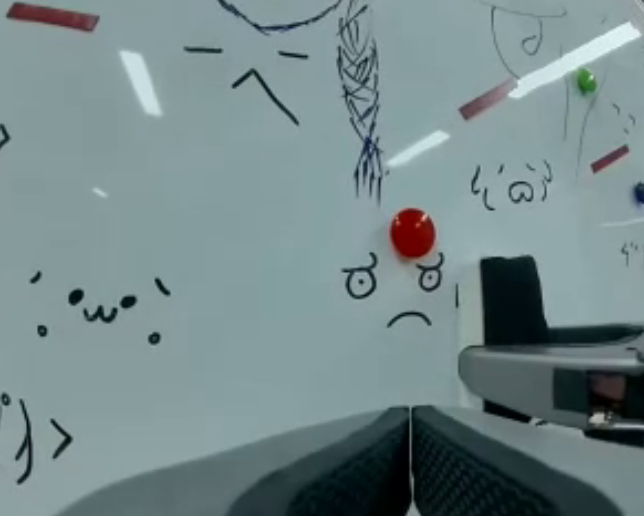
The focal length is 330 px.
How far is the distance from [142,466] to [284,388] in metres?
0.085

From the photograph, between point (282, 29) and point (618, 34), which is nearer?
point (282, 29)

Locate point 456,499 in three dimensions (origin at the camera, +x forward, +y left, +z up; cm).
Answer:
(7.6, -3.4, -6.8)

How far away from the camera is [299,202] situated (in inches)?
7.12

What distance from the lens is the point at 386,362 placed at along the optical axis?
0.189 m

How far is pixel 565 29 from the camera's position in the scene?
259mm

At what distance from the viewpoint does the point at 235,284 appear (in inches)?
6.73

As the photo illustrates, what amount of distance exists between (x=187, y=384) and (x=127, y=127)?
0.131 m

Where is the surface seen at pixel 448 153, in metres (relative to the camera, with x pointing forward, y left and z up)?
(0.207, -0.083, 0.071)

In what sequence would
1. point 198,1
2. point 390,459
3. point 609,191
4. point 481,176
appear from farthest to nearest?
point 609,191
point 481,176
point 198,1
point 390,459

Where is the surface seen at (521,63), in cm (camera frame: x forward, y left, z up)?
(23.3, -16.9, 17.6)

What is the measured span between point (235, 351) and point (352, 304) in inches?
2.61

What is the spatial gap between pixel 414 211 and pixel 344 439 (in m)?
0.137

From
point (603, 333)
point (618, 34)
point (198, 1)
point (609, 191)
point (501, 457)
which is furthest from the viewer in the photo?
point (618, 34)

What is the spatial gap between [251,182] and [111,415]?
136mm

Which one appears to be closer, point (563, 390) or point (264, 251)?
point (563, 390)

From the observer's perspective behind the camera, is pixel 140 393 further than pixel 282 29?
No

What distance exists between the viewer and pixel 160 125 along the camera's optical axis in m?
0.164

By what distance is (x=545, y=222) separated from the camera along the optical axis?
9.01 inches

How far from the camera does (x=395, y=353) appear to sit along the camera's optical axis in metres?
0.190

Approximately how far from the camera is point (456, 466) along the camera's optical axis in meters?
0.077

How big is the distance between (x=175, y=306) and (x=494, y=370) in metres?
0.159

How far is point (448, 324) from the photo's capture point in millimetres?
200
